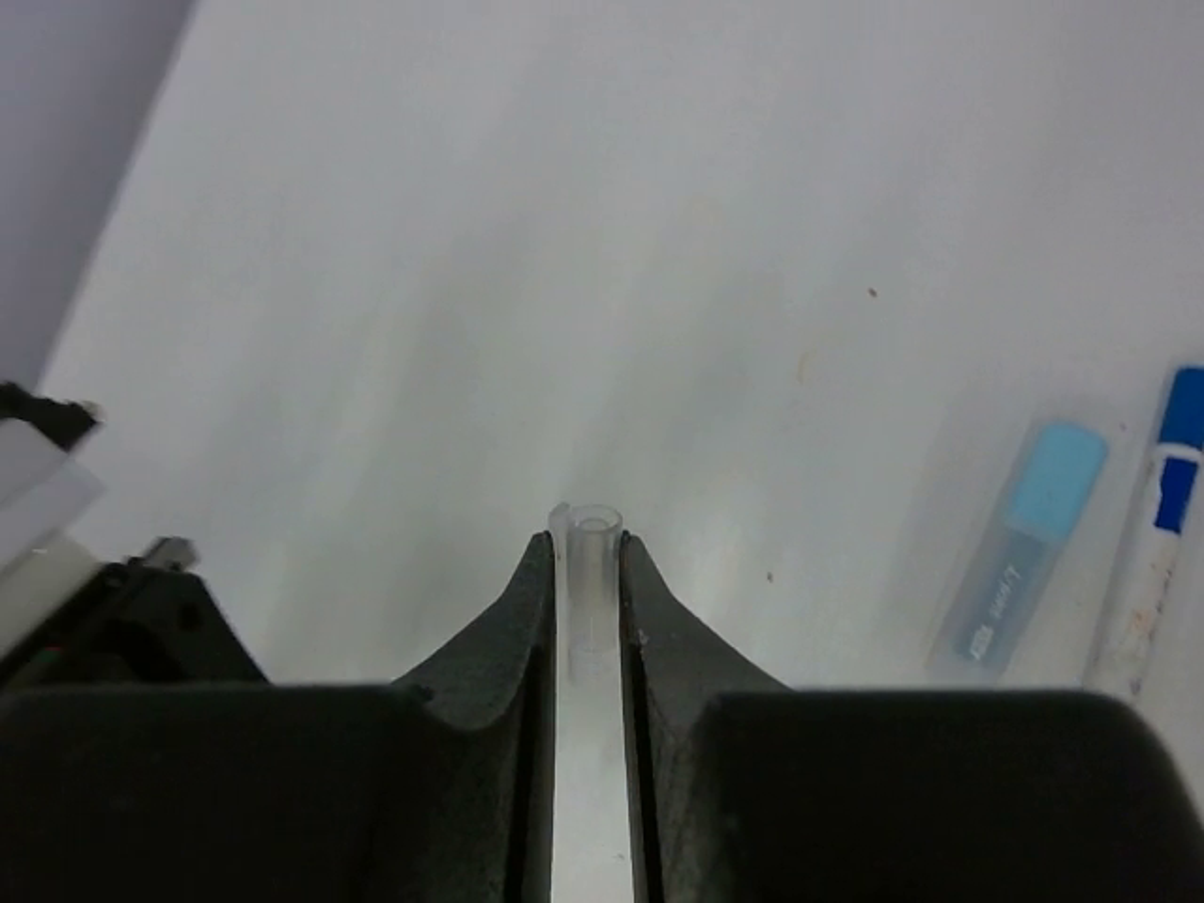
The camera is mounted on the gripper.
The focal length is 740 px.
Input: How much distance lies between the pale blue cap near x=1058, y=478 and the white pen near x=1152, y=537, point to point?
Output: 3.7 centimeters
Input: Tell me how far into the scene the white pen near x=1152, y=537 sits, measured from the camera.
Output: 27.1 centimeters
Input: The pale blue cap near x=1058, y=478 — real length?
Output: 4.7 centimeters
